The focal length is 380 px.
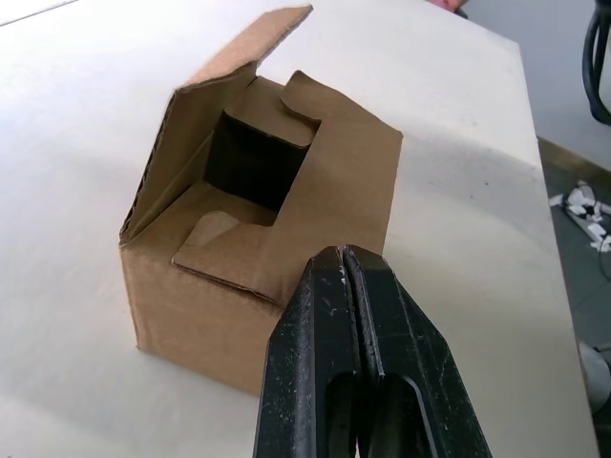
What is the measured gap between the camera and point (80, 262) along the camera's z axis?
0.150 meters

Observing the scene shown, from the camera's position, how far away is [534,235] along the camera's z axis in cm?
25.5

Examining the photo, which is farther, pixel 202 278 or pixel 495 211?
pixel 495 211

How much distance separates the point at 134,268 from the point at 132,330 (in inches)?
2.02

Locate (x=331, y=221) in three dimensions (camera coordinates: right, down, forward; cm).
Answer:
(0.8, -0.1, 11.1)

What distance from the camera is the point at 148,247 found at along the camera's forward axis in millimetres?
95

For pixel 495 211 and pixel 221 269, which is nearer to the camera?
pixel 221 269

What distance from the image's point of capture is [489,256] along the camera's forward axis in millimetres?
226

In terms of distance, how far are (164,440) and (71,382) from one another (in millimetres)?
36

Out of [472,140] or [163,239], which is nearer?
[163,239]

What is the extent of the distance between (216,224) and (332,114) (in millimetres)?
68

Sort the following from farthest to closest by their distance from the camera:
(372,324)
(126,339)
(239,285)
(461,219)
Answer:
(461,219)
(126,339)
(239,285)
(372,324)

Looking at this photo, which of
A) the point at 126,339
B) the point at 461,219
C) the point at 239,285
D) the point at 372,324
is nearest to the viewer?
the point at 372,324

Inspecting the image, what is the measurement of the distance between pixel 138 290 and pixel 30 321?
2.30 inches

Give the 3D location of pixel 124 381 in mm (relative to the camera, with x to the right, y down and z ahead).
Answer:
(-61, 53, 125)

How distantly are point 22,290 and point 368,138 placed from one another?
5.54 inches

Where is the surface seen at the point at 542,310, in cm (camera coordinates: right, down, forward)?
(13.4, 4.8, 20.9)

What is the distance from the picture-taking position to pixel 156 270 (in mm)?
97

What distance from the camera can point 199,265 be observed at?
9.4 centimetres

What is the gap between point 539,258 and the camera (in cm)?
24.0

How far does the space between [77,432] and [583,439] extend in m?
0.201

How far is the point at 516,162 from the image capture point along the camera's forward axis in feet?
1.041

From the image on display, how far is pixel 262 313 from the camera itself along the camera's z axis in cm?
9.5
